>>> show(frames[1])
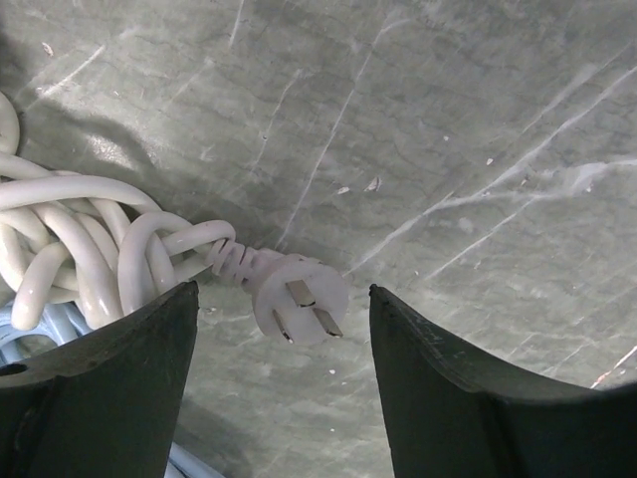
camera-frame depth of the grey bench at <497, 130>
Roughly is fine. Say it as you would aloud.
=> Eighteen centimetres
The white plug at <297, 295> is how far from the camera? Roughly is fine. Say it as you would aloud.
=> Fifteen centimetres
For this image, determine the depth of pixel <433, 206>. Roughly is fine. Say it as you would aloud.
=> Nineteen centimetres
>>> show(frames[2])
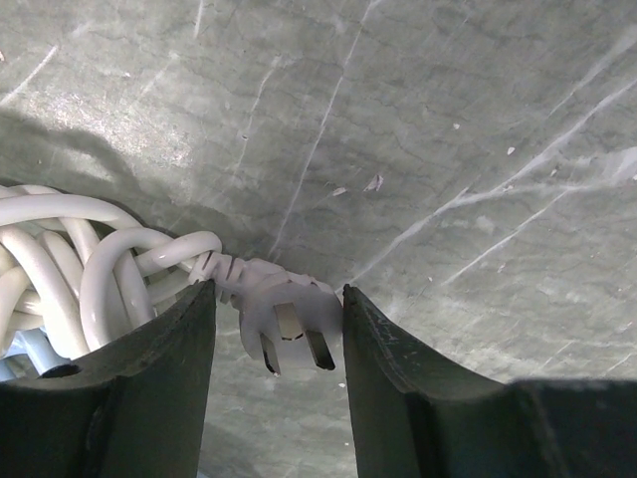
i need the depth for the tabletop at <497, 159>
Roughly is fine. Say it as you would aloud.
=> Sixteen centimetres
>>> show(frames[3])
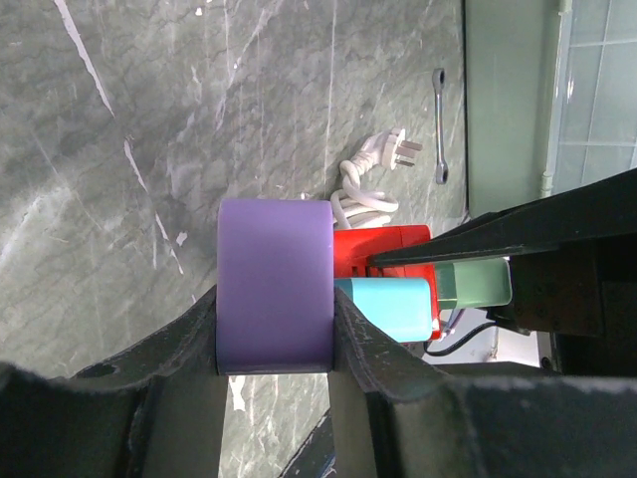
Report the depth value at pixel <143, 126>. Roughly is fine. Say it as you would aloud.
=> Twenty-one centimetres
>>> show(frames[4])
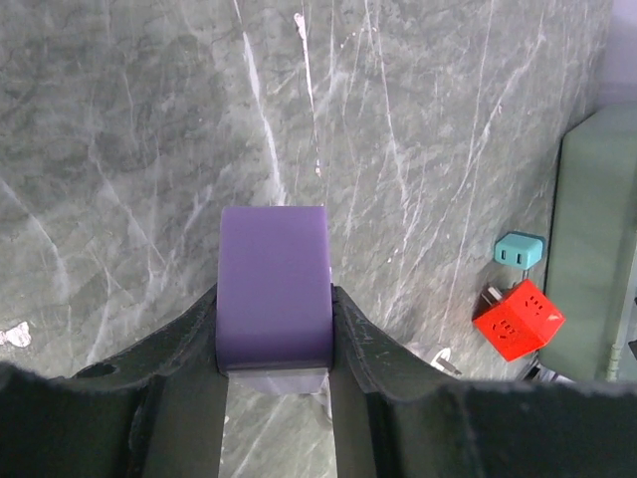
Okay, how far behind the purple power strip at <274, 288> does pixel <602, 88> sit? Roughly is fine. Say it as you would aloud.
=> Fifty-six centimetres
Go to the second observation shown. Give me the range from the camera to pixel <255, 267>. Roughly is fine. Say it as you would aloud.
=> Fifteen centimetres
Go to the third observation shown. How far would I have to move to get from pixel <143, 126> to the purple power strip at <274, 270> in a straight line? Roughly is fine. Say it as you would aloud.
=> Fourteen centimetres
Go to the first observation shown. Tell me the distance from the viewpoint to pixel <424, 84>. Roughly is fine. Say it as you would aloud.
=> Sixteen centimetres
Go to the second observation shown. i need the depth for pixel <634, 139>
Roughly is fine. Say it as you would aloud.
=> Sixteen centimetres
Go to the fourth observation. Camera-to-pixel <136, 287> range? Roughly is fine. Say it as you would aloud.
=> Twenty centimetres
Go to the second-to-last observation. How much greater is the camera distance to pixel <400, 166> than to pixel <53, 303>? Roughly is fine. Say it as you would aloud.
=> Twenty-six centimetres
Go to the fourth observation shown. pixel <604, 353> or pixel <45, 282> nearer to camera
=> Pixel <45, 282>
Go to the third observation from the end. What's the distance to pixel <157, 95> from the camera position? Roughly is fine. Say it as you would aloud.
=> Fourteen centimetres
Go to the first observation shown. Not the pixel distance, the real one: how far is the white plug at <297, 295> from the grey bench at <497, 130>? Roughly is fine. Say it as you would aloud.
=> Eleven centimetres
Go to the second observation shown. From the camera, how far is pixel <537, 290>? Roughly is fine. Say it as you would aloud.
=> Nineteen centimetres
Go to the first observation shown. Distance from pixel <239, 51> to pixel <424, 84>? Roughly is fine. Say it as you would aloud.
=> Seven centimetres
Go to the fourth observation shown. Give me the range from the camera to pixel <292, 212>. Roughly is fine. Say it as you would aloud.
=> Twelve centimetres
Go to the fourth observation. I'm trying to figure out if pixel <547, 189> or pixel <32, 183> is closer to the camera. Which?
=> Pixel <32, 183>
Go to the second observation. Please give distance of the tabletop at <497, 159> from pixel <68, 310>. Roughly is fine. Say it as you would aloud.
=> Fifteen centimetres
